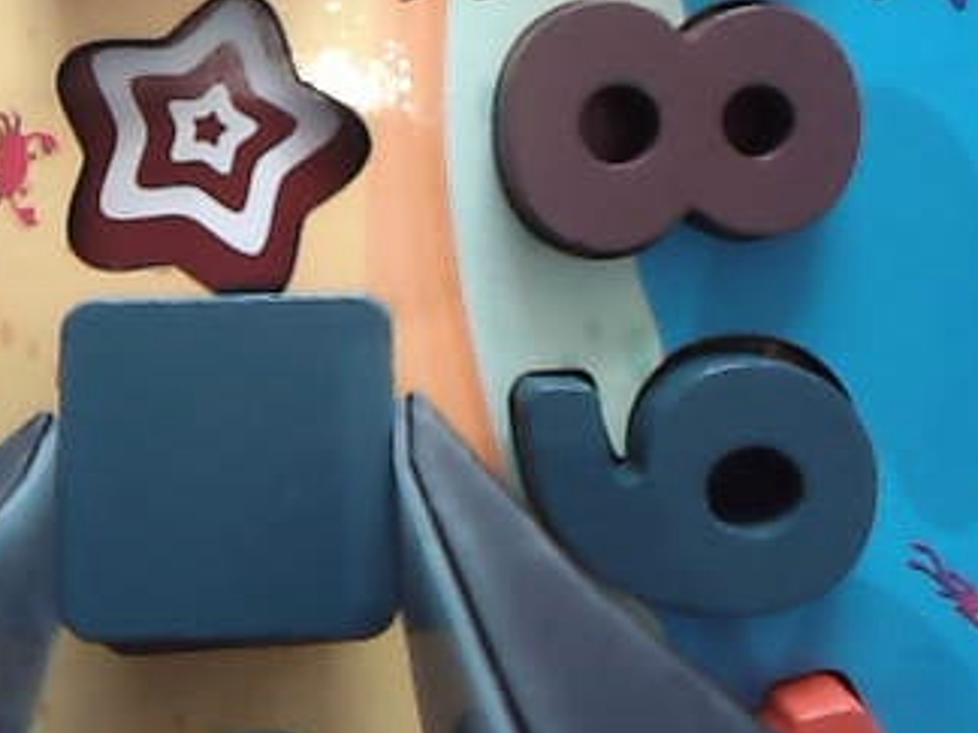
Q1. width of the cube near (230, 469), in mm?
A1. Just about 28 millimeters.

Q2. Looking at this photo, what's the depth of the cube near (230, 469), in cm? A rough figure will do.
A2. Roughly 11 centimeters.

